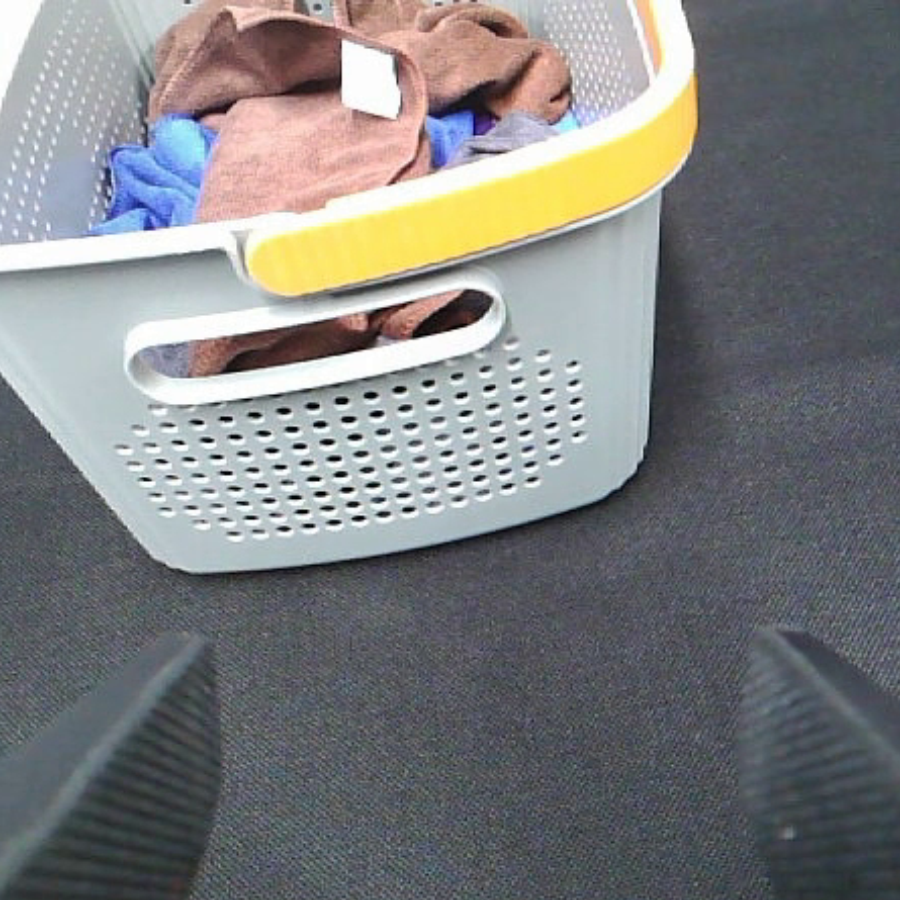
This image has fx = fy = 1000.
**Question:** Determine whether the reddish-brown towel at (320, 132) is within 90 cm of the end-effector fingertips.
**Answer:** Yes

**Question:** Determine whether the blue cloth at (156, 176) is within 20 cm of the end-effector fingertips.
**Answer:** No

